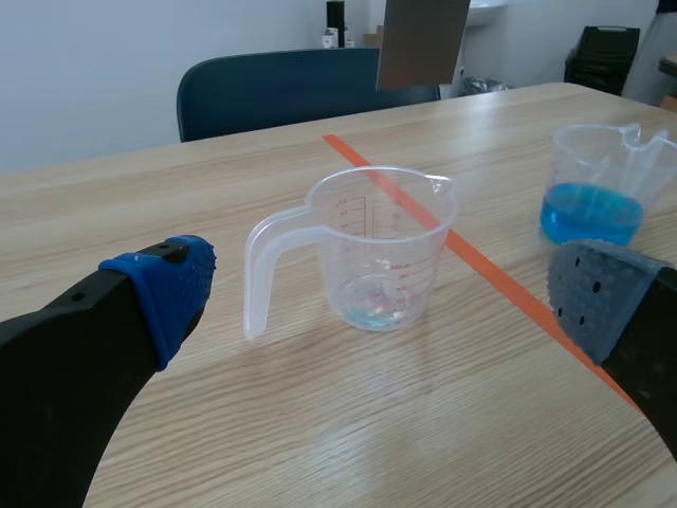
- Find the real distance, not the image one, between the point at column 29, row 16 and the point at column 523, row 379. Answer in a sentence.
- The distance of the point at column 29, row 16 from the point at column 523, row 379 is about 48.8 inches.
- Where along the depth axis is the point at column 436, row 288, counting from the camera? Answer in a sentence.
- Measured from the camera, the point at column 436, row 288 is 12.7 inches away.
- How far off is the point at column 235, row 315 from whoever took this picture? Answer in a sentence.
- The camera sees the point at column 235, row 315 at a depth of 11.8 inches.
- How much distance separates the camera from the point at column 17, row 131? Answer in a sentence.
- The point at column 17, row 131 appears at a camera distance of 38.9 inches.
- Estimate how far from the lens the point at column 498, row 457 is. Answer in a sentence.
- Judging by eye, the point at column 498, row 457 is 8.5 inches from the camera.
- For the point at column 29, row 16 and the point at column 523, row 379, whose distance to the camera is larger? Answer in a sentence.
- Between the point at column 29, row 16 and the point at column 523, row 379, the more distant from the lens is the point at column 29, row 16.
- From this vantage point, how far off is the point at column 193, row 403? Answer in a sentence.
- From where the picture was taken, the point at column 193, row 403 is about 9.5 inches away.
